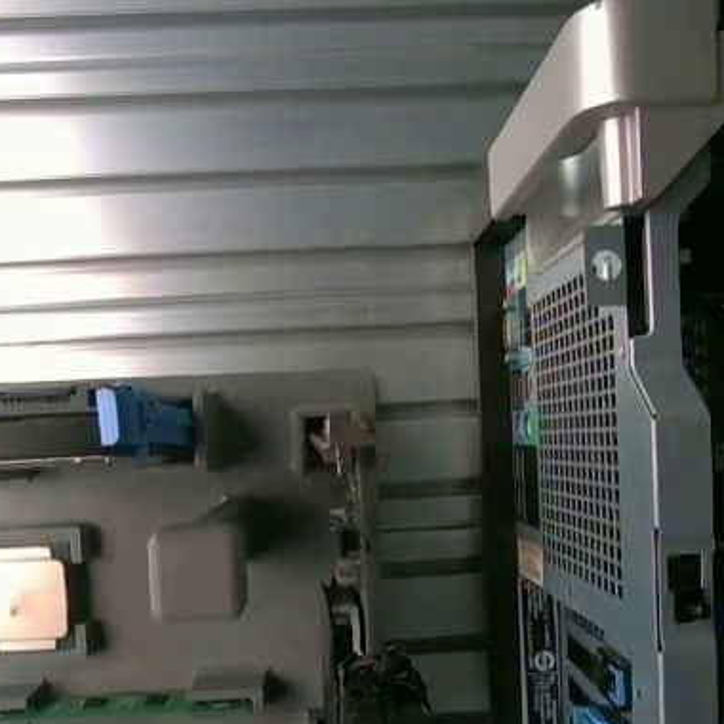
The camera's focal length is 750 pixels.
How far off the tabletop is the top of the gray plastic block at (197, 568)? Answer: 15 centimetres
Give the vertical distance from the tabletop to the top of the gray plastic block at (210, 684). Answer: 3 centimetres
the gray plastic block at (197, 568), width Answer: 3 centimetres
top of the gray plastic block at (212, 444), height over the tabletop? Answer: 4 centimetres
